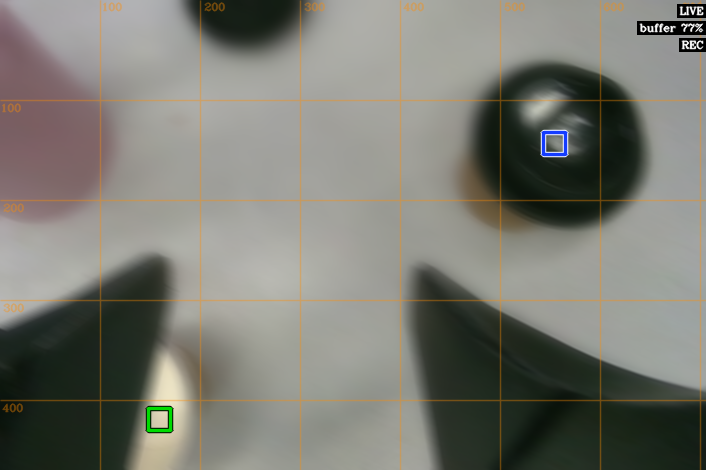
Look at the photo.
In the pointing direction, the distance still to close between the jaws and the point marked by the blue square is 0.116 metres.
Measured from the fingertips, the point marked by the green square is 0.222 metres away.
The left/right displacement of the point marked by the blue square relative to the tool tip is 0.126 metres right.
